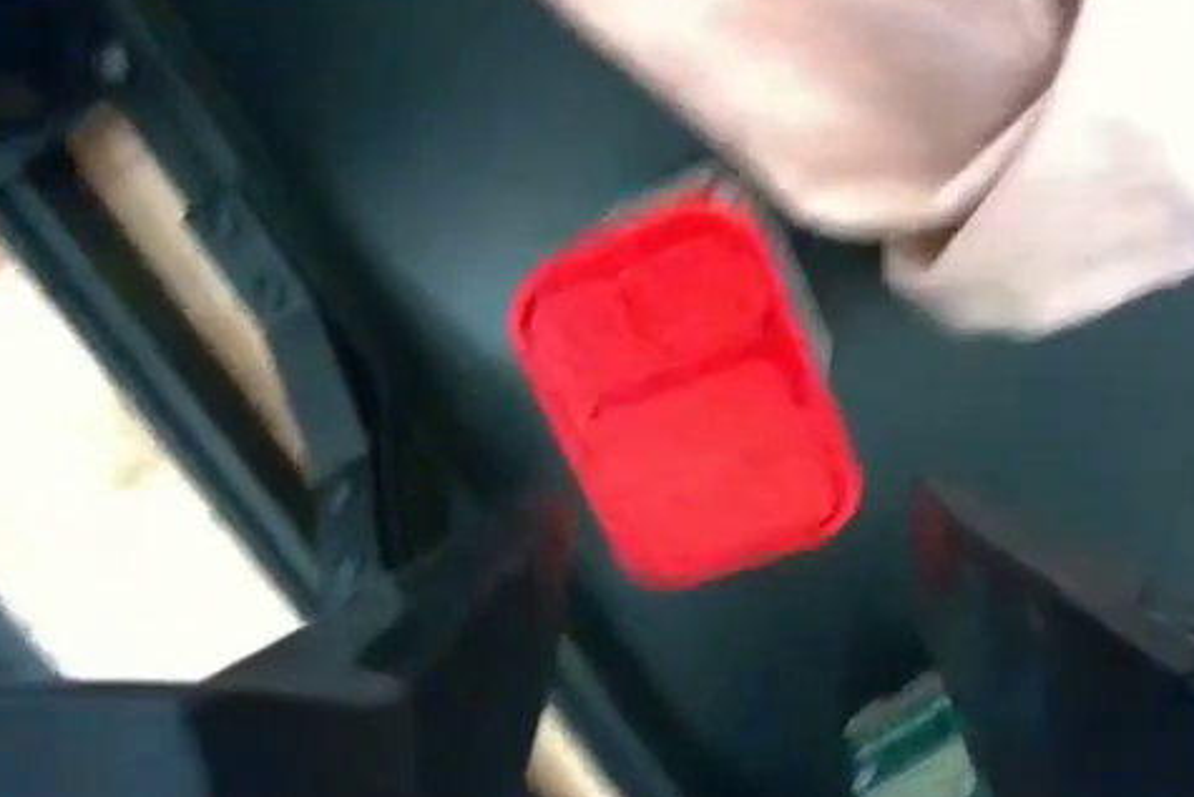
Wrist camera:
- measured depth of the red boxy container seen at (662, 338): 14 cm
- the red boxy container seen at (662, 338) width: 5 cm
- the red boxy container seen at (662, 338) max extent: 7 cm
